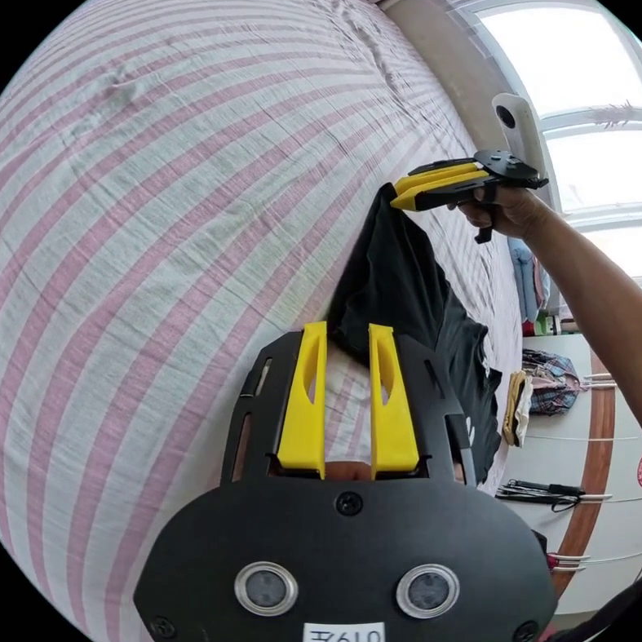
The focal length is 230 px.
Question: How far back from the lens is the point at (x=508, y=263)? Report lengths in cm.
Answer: approx. 106.6 cm

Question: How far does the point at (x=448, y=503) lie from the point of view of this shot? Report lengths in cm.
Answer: approx. 4.1 cm

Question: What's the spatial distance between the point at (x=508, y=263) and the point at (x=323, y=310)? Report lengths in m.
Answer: approx. 1.434 m

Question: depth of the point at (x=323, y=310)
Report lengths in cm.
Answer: approx. 22.0 cm

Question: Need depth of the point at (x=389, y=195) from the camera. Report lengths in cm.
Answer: approx. 29.8 cm

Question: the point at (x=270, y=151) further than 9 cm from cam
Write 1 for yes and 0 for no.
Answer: 1

